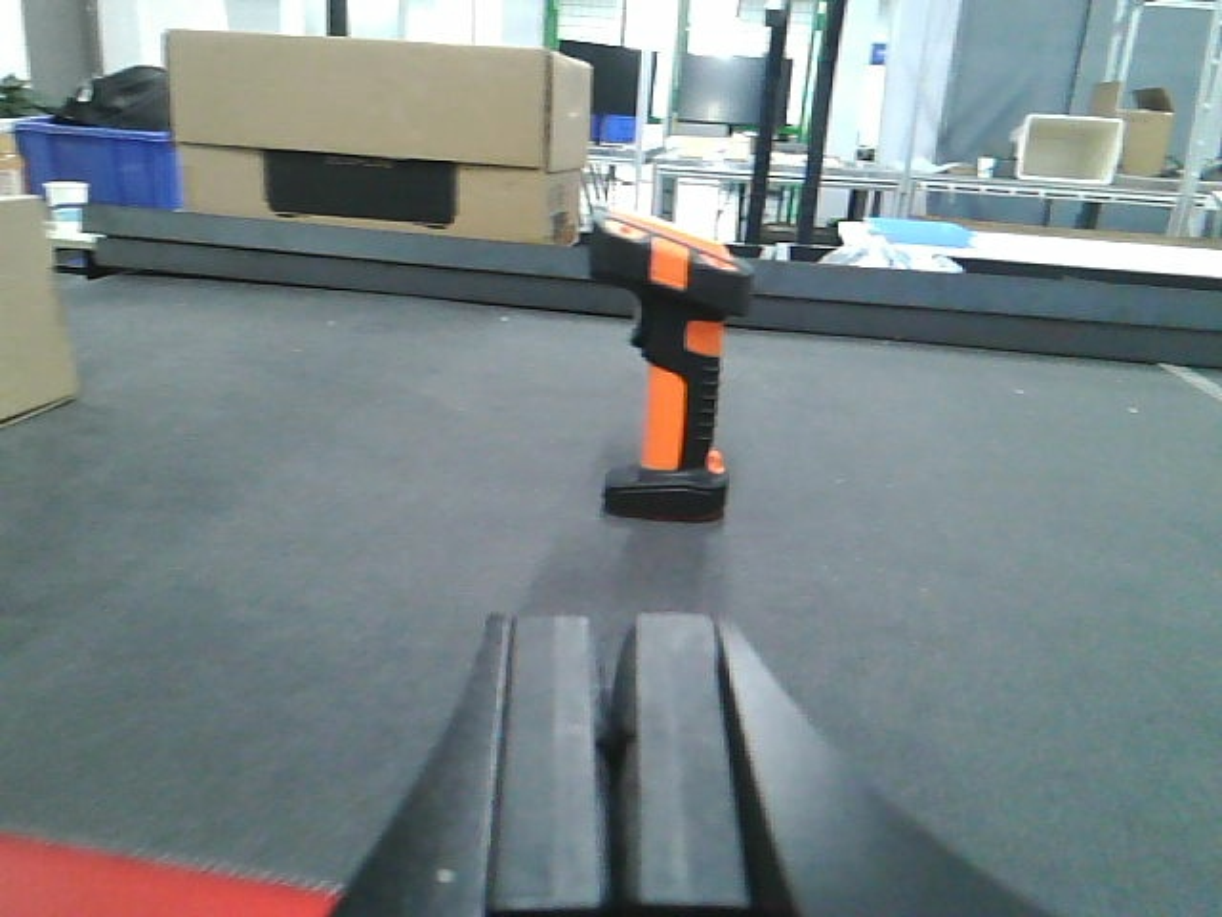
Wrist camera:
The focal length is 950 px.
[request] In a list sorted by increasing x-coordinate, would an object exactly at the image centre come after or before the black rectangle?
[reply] after
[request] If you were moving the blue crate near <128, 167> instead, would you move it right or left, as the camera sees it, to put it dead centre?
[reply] right
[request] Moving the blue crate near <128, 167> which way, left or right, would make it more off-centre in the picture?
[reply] left
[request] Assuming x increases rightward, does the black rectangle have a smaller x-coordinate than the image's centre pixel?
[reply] yes
